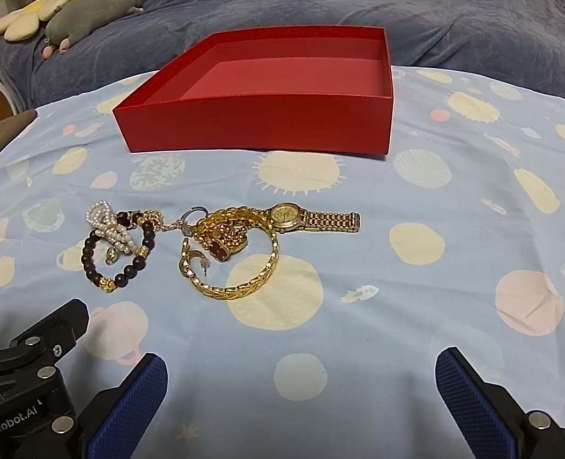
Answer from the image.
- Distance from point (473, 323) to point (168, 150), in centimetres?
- 27.4 cm
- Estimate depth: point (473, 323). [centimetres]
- 14.7 cm
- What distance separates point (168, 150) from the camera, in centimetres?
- 28.4 cm
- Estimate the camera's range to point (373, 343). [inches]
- 5.8 in
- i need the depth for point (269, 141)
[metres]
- 0.257 m
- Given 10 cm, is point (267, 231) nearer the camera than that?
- no
